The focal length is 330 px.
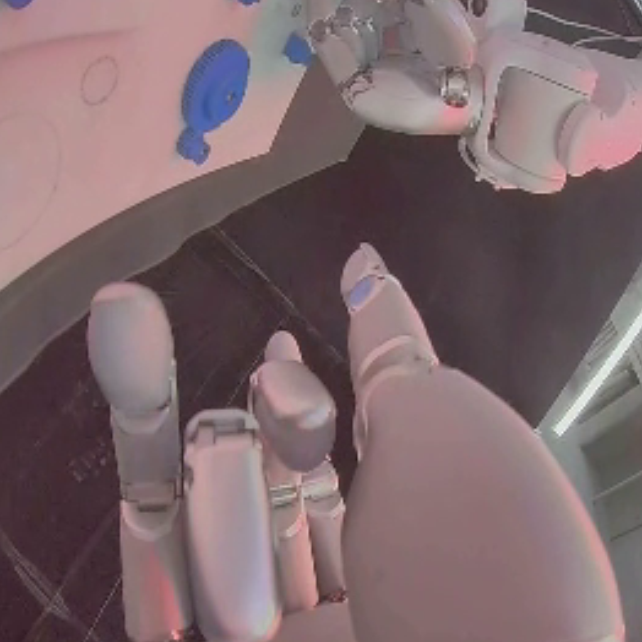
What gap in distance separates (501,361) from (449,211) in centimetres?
48.5

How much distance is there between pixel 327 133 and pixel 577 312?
1.082 m

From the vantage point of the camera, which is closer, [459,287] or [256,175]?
[256,175]

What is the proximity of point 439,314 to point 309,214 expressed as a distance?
48.8cm

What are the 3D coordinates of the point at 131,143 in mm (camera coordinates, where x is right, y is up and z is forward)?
(-130, 100, 202)

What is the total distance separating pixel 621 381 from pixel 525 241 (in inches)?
84.27

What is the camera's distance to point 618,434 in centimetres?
199.6

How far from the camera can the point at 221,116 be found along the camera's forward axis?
24.6 cm

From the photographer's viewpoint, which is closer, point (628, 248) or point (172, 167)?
point (172, 167)

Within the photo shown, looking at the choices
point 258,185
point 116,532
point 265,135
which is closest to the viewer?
point 265,135

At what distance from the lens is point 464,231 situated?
990 mm

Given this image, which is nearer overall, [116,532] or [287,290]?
[116,532]

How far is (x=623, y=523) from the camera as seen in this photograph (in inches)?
68.29

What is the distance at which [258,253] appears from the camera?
886mm

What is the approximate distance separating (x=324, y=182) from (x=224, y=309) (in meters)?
0.407

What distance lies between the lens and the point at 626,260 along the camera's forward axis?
96.7cm

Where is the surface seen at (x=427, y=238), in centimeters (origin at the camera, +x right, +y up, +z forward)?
(32.3, 21.2, 99.3)

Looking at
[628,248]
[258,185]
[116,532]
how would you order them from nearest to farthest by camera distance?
1. [258,185]
2. [116,532]
3. [628,248]

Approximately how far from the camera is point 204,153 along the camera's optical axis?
255 mm

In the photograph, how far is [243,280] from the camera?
0.853m

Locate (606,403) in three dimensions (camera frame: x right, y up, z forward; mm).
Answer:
(2362, -446, 2049)

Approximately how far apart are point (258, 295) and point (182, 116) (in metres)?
0.637

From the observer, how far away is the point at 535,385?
1.107 metres
